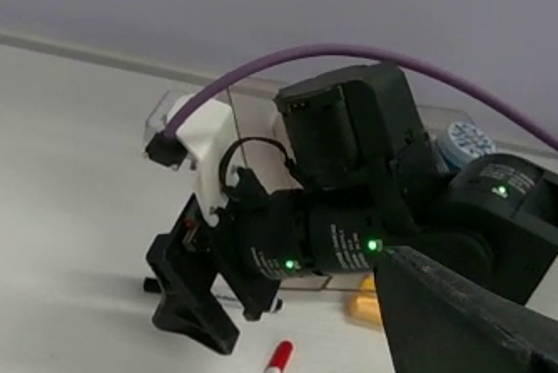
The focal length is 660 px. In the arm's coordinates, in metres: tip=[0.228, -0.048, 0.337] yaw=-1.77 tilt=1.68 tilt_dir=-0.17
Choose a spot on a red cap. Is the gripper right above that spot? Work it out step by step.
Red cap: at (286, 347)
Going straight down, the gripper lands: below the picture
Offset right in the picture: about 0.169 m
Offset up in the picture: about 0.197 m
Picture right, in the arm's axes = (cos(yaw), sin(yaw)) = (cos(-1.77), sin(-1.77)) = (-0.198, -0.980)
Picture up, in the arm's axes = (-sin(yaw), cos(yaw)) = (0.980, -0.198)
Move = offset right * picture right + offset up * picture up = 0.169 * (-0.198, -0.980) + 0.197 * (0.980, -0.198) = (0.160, -0.205) m
Goal = tip + move = (0.228, -0.048) + (0.160, -0.205) = (0.388, -0.253) m
Length of the move = sqrt(0.160^2 + (-0.205)^2) = 0.260 m
Lined up (within 0.02 m)? 0.260 >= 0.02, so no
